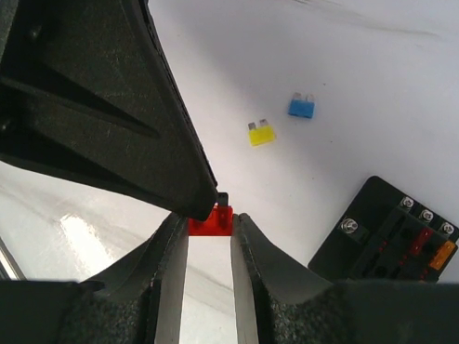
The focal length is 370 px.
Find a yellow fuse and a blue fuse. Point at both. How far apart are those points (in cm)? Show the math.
Yellow fuse: at (262, 134), depth ~ 28.5 cm
Blue fuse: at (301, 108), depth ~ 28.4 cm
Difference across the image ~ 3.7 cm
Depth difference = 28.5 - 28.4 = 0.1 cm
Total distance = sqrt(difference across the image**2 + depth difference**2) = sqrt(3.7**2 + 0.1**2) = 3.7 cm
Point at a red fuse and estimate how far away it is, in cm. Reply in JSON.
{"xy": [218, 224], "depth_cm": 14.8}
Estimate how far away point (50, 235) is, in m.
0.300
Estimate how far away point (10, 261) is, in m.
0.300
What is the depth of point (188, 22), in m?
0.318
